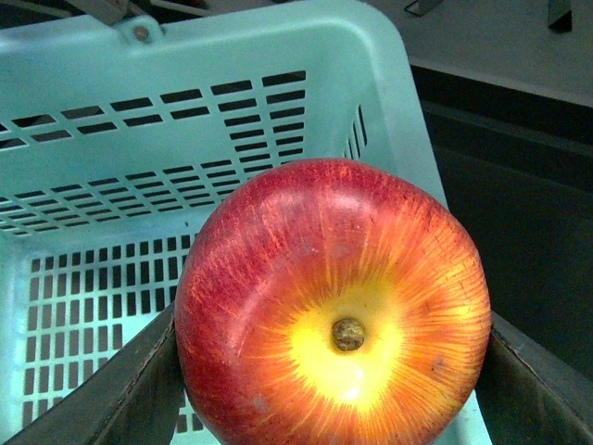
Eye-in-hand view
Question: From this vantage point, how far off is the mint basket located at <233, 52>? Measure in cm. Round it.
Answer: Looks like 19 cm.

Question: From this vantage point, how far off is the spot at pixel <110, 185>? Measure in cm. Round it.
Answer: Looks like 27 cm.

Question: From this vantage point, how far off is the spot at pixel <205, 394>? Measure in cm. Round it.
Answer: Looks like 7 cm.

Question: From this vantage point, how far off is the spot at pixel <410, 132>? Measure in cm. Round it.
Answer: Looks like 16 cm.

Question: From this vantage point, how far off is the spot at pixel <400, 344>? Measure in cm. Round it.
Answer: Looks like 7 cm.

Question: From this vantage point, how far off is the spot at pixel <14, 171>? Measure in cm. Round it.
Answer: Looks like 24 cm.

